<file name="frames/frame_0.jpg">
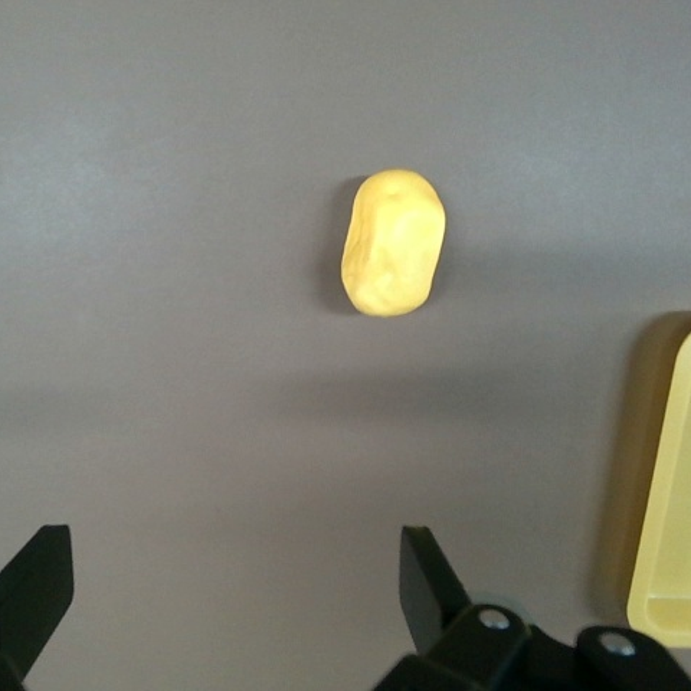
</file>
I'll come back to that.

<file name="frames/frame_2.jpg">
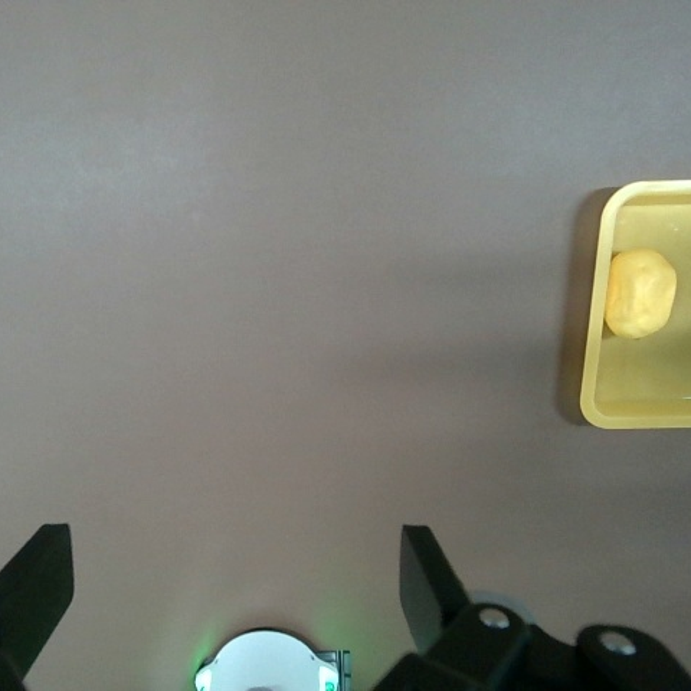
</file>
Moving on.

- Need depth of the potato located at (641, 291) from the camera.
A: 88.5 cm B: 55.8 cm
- B
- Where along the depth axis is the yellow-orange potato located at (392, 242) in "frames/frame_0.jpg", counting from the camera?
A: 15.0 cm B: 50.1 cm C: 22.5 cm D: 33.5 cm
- D
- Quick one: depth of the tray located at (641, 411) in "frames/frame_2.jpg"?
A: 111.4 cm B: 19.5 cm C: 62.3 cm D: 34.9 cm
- C
